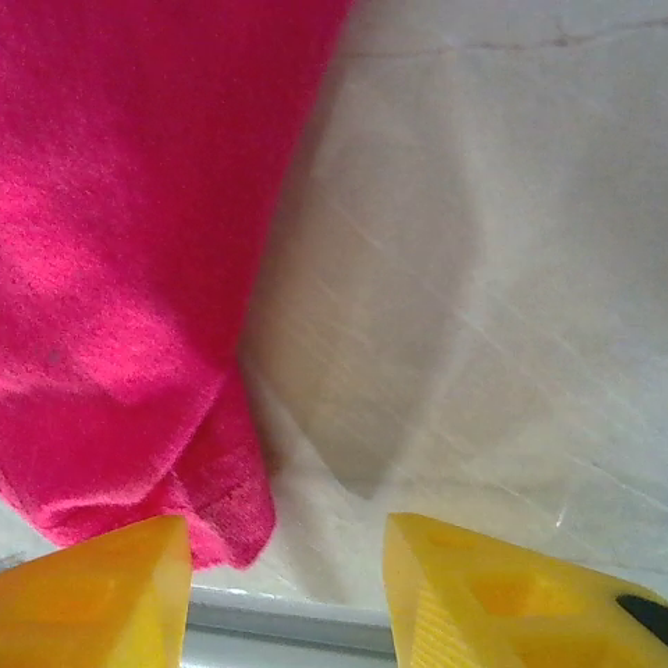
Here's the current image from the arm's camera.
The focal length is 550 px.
Please estimate the fingertips' distance from the cloth near <61, 167>.
A. 138 millimeters
B. 34 millimeters
C. 277 millimeters
D. 69 millimeters
=> D. 69 millimeters
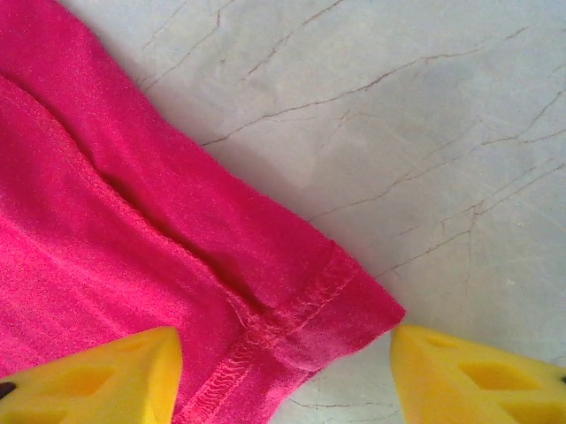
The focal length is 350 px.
Please estimate the fingertips' distance from the red cloth near <130, 236>.
A. 59 millimeters
B. 29 millimeters
=> A. 59 millimeters
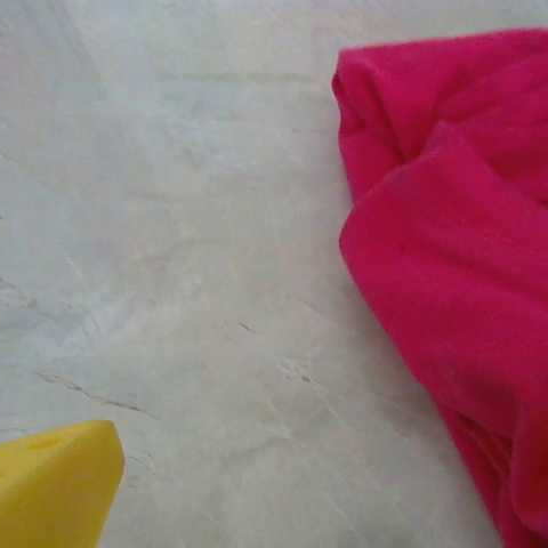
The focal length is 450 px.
Please estimate the fingertips' distance from the fabric near <525, 242>.
A. 144 millimeters
B. 70 millimeters
=> B. 70 millimeters
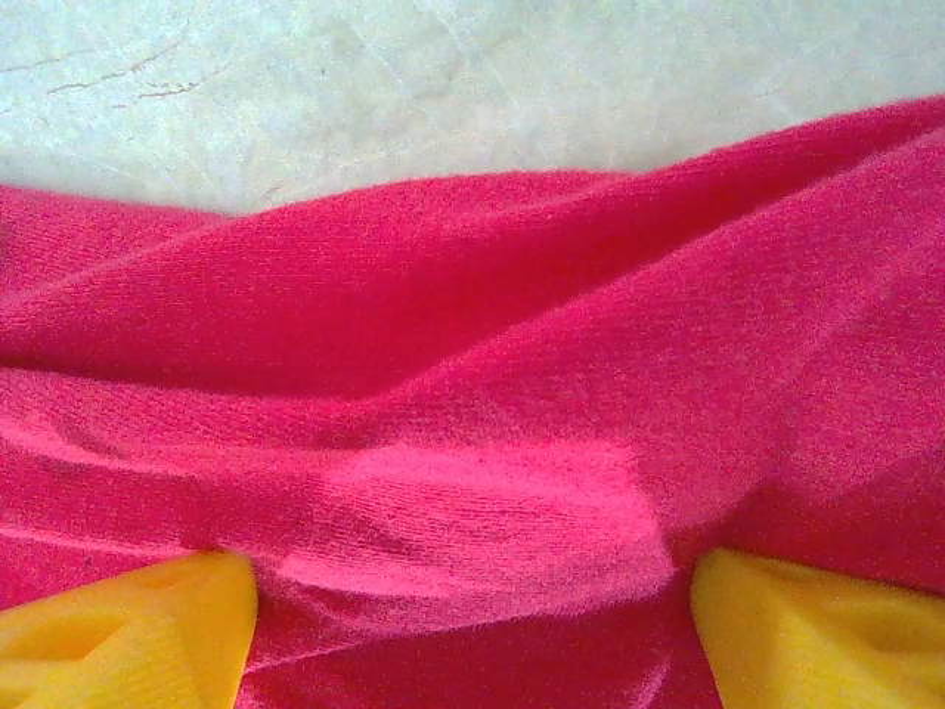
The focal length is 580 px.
Please estimate the fingertips' distance from the cloth near <474, 406>.
A. 144 millimeters
B. 31 millimeters
C. 311 millimeters
D. 67 millimeters
=> B. 31 millimeters
